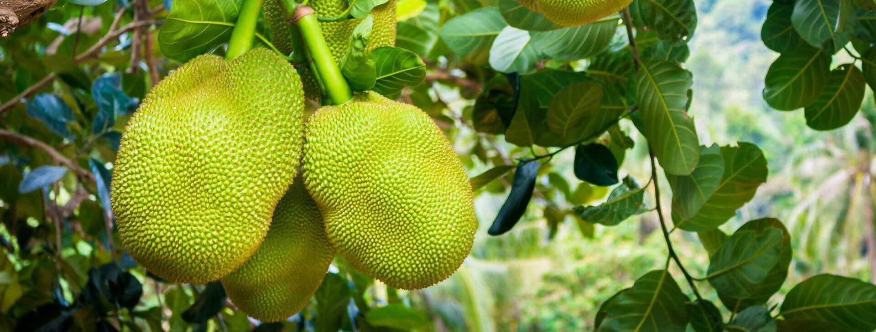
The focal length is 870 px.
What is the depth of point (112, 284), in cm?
159.0
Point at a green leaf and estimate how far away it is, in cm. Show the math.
Position in the image: (668, 115)
Endpoints: (654, 59), (681, 175)
Apparent size = √((681 - 654)² + (175 - 59)²) = 119 px
Physical size ≈ 16.5 cm
Distance = focal length · physical size / apparent size = 870 · 16.5 / 119 = 120.6 cm
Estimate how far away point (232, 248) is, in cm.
96.7
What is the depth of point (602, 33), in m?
1.362
